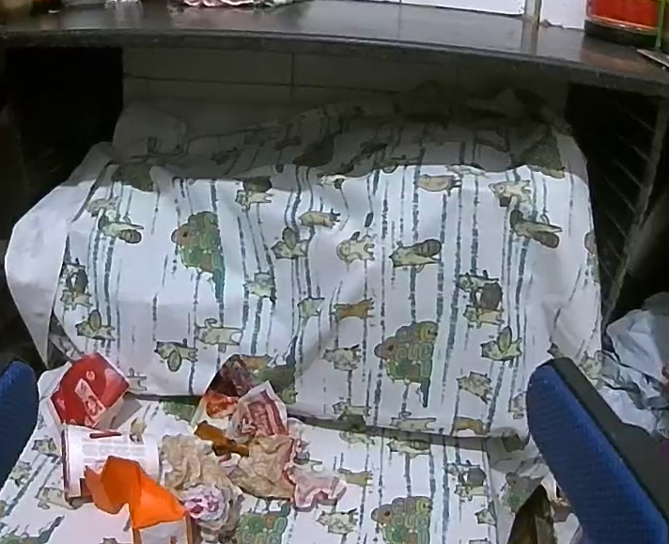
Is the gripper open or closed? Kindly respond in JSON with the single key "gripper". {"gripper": "open"}
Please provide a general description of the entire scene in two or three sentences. A white cloth printed with animals, trees and vertical stripes is draped beneath a dark counter. Several discarded items, including crumpled wrappers and paper, lie on the cloth towards the lower left. Blue and black gripper jaws are visible at the left and right edges of the photo.
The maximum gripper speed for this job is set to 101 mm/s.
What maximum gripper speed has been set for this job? 101 mm/s
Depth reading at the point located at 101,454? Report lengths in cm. 54.0
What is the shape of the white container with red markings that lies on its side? It is roughly cylindrical.
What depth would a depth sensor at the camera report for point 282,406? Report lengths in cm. 61.6
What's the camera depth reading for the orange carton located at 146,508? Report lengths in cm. 47.8
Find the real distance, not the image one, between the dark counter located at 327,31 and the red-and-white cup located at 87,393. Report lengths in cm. 48.2
